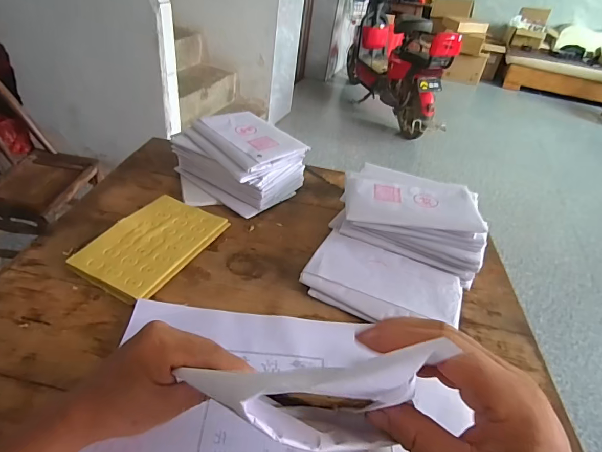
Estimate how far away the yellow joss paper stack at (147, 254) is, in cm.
55.4
